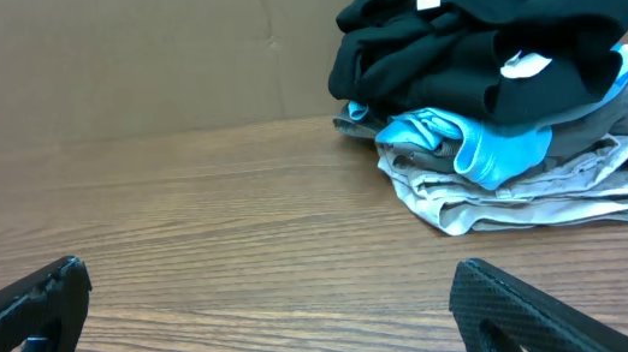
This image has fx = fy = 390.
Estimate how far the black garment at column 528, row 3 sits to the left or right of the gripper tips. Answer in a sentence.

That's 210 mm right.

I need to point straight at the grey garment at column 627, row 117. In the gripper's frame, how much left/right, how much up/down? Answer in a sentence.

Move 320 mm right and 59 mm down.

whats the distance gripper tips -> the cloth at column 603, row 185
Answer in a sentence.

I'd put it at 357 mm.

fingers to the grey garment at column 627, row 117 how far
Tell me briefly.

Something like 413 mm.

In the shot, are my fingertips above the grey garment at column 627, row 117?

No.

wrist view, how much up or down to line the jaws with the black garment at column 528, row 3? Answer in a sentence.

Jog 38 mm up.

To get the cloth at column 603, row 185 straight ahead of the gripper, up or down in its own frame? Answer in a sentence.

Move the gripper down.

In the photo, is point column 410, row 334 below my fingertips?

Yes.

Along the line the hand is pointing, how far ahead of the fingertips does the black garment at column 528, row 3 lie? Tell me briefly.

Around 262 mm to go.

